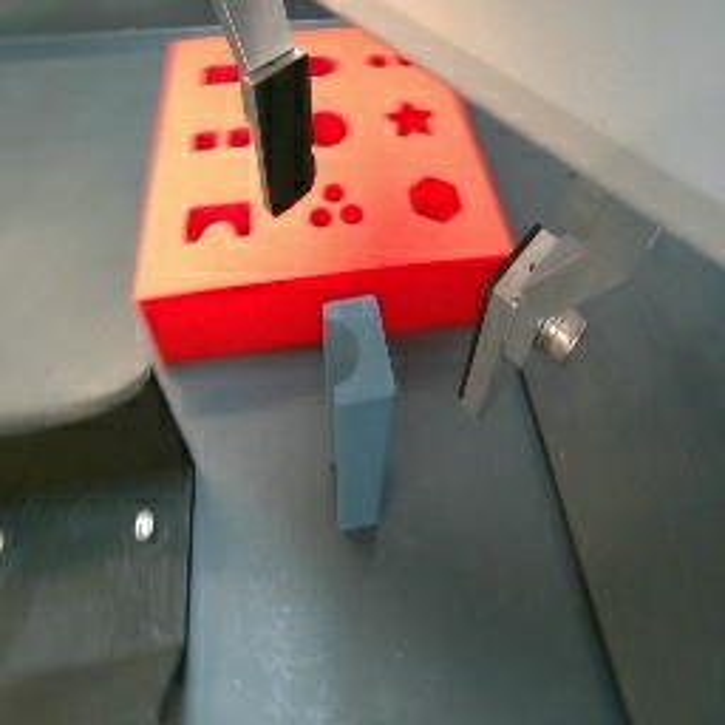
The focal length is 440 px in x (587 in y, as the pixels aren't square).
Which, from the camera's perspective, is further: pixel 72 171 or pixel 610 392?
pixel 72 171

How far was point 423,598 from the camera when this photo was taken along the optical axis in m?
0.230

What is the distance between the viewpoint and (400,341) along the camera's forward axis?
0.303 meters

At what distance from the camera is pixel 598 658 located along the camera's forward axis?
219mm

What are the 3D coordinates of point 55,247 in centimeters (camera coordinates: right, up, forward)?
(-23.0, 6.6, 33.7)

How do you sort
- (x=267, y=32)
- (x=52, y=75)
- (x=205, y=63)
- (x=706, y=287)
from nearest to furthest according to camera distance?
(x=267, y=32) < (x=706, y=287) < (x=205, y=63) < (x=52, y=75)

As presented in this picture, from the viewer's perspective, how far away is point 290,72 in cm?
12.9

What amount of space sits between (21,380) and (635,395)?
368 millimetres

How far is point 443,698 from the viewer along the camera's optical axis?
21.0cm

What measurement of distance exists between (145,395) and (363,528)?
0.124m

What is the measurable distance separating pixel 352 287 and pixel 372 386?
111mm

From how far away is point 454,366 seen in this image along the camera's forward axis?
0.967ft

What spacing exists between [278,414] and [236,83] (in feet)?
0.694

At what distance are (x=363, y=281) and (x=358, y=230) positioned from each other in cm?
2.7

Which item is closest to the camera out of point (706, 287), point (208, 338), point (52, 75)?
point (706, 287)

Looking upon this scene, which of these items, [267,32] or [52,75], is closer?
[267,32]

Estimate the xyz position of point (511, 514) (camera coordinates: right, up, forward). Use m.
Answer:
(0.089, -0.065, 0.251)

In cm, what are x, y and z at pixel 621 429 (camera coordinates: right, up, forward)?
(14.2, -2.6, 23.2)

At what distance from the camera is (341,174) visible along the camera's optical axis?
303 mm

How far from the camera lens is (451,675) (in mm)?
214

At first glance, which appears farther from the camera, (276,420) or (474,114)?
(474,114)

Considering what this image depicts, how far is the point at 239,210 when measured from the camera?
29.1cm

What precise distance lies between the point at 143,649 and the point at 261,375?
0.432 feet
